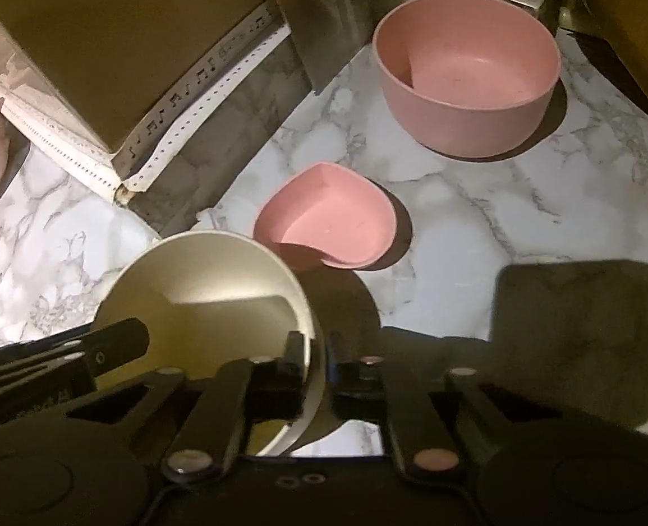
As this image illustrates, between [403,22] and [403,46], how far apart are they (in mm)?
17

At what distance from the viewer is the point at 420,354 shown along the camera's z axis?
0.658 ft

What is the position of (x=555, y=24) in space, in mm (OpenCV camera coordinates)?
(188, -188, 258)

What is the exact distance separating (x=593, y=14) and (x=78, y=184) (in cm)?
40.0

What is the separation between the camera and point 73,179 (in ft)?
1.022

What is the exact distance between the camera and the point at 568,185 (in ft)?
0.712

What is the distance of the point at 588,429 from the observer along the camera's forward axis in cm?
6.0

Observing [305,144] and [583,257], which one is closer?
[583,257]

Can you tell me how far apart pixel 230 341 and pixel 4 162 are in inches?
14.08

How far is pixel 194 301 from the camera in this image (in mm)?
192

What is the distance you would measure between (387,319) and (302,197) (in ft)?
0.280

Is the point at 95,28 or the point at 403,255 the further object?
the point at 403,255

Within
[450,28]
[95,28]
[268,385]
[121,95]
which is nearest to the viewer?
[268,385]

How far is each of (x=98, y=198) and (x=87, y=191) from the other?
0.76 inches

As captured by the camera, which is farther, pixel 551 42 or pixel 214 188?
pixel 214 188

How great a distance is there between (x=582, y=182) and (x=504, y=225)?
2.45 inches

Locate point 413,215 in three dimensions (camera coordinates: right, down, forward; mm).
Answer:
(50, -27, 231)

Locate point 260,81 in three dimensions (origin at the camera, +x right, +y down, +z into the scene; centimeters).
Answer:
(-3.9, -11.3, 24.2)

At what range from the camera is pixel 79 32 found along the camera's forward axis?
0.147 m

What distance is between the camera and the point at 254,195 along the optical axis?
0.851 feet

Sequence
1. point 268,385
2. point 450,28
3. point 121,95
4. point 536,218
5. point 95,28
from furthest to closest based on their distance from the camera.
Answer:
point 450,28
point 536,218
point 121,95
point 95,28
point 268,385

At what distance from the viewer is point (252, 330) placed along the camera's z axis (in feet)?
0.622

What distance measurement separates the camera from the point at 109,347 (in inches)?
5.59
